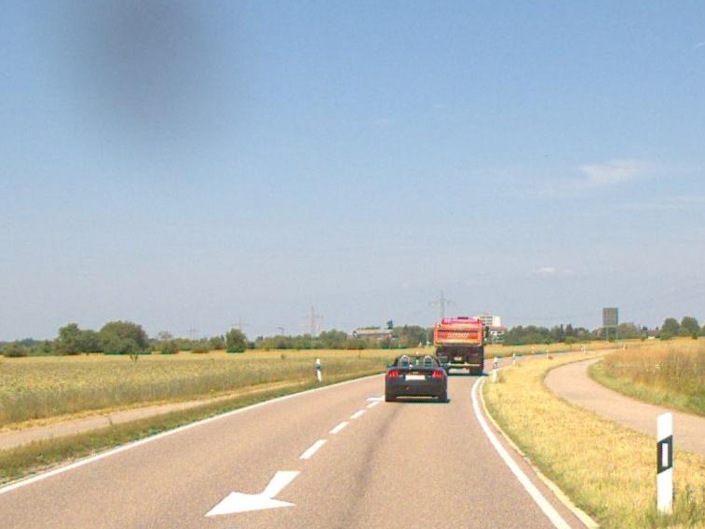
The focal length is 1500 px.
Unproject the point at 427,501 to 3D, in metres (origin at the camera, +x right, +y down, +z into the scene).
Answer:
(0.74, 2.25, 14.90)

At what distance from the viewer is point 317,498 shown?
15.1 metres

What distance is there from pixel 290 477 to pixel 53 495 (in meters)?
3.13

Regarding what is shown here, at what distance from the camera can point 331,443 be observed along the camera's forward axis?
23474mm

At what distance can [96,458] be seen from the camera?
793 inches

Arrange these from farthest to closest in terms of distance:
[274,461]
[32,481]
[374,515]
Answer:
1. [274,461]
2. [32,481]
3. [374,515]

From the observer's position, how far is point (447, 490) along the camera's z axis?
1602 cm

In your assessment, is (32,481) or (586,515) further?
(32,481)

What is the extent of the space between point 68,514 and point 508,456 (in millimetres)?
8749

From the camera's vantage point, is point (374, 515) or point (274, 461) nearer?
point (374, 515)

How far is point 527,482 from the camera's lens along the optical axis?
1711 centimetres

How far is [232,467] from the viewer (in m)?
18.8

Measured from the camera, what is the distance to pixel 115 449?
72.2ft

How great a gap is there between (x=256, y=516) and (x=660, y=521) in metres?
3.63

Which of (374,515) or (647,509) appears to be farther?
(374,515)

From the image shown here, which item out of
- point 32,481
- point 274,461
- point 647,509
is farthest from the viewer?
point 274,461

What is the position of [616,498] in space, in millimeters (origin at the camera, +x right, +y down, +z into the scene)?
(2528, 2133, 14218)

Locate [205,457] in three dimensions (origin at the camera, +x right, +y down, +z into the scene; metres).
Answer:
(-2.00, 2.52, 20.48)

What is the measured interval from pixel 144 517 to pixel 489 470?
636 cm

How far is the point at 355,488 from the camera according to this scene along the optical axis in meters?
16.3

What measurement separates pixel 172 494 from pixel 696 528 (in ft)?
19.0

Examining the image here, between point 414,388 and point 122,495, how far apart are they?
26.2 m

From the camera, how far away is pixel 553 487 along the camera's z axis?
16.7m
